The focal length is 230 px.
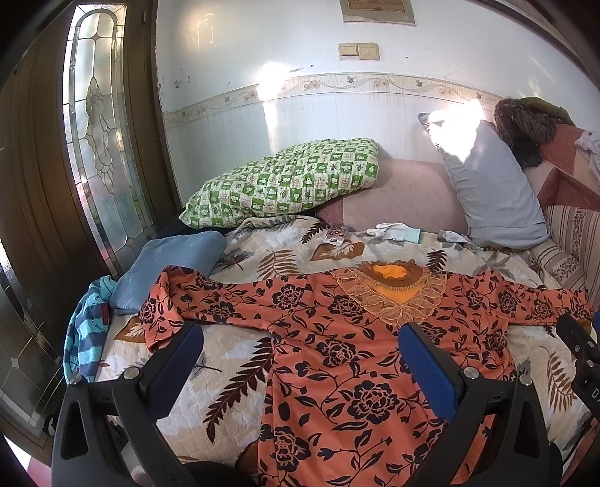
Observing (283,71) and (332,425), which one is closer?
(332,425)

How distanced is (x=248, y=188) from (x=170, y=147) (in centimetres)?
77.0

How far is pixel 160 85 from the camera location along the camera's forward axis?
2.691ft

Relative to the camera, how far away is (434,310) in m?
0.420

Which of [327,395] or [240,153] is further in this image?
[240,153]

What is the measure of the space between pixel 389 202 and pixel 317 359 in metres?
0.568

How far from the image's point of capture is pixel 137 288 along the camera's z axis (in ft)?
1.502

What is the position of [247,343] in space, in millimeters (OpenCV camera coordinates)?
(-94, 157, 390)

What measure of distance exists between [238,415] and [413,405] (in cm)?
25.6

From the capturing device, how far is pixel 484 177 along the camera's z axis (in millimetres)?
525

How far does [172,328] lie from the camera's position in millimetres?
364

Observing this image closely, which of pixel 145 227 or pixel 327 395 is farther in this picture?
pixel 145 227

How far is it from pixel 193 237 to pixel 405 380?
651 millimetres

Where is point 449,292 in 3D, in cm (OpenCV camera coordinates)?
(35.3, 8.3, 45.8)

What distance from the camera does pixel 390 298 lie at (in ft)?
1.534

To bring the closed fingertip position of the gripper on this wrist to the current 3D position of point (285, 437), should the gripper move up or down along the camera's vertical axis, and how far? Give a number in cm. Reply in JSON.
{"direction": "down", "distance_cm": 20.4}

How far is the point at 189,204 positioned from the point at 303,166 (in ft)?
1.320

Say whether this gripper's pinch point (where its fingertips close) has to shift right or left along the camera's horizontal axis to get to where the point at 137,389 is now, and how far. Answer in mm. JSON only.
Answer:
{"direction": "left", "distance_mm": 56}

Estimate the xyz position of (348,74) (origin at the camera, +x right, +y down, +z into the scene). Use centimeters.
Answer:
(21.0, -78.0, 73.6)

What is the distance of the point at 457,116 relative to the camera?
0.621 m

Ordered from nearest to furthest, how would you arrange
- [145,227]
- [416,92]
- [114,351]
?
[114,351], [416,92], [145,227]

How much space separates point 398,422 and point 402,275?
355mm

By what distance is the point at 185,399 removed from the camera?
0.291 m

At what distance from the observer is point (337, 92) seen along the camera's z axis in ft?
2.607

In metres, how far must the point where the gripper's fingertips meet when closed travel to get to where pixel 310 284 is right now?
0.379

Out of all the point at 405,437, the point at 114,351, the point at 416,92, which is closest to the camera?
the point at 405,437

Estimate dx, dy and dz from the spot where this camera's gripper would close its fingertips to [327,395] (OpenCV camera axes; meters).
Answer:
(0.041, 0.167, 0.160)
